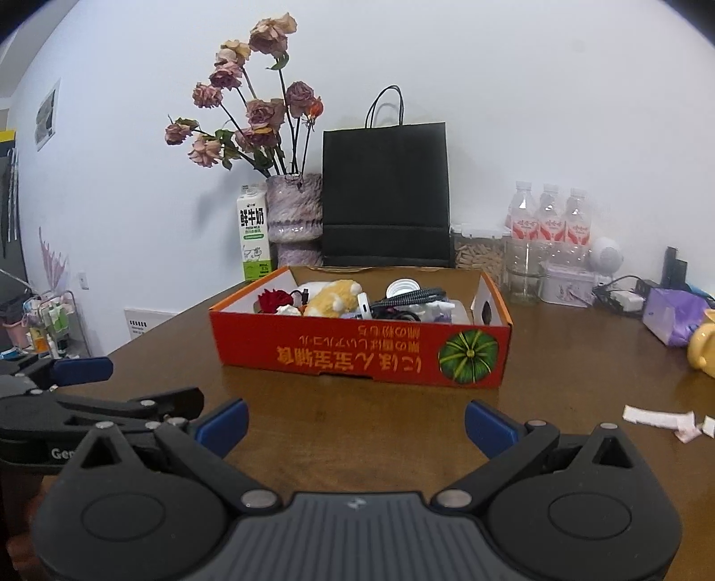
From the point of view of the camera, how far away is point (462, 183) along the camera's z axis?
0.653m

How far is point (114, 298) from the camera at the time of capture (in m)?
1.175

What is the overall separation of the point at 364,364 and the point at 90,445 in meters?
0.286

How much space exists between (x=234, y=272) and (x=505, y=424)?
93.4cm

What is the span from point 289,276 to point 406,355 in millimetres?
306

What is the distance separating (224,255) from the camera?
0.910 m

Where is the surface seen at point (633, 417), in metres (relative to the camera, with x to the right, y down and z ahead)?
(0.278, 0.096, 0.239)

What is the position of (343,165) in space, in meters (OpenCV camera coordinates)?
(-0.028, -0.313, 0.612)

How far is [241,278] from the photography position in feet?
3.014

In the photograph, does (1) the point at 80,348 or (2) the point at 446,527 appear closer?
(2) the point at 446,527

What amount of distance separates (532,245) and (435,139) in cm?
27.3

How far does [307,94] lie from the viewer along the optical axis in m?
0.511

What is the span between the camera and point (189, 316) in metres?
0.570

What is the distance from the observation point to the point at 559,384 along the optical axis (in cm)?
31.3

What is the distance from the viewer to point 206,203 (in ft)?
2.841

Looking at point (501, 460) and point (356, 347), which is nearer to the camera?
point (501, 460)

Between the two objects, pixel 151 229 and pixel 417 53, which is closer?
pixel 417 53

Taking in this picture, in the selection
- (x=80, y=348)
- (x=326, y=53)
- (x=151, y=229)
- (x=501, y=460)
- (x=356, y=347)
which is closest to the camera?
(x=501, y=460)

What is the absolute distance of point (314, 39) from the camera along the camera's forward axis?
1.970 feet

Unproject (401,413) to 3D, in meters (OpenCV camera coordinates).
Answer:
(0.039, 0.083, 0.294)

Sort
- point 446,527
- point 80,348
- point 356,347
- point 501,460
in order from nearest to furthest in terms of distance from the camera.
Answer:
1. point 446,527
2. point 501,460
3. point 356,347
4. point 80,348

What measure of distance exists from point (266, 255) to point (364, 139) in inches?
13.83
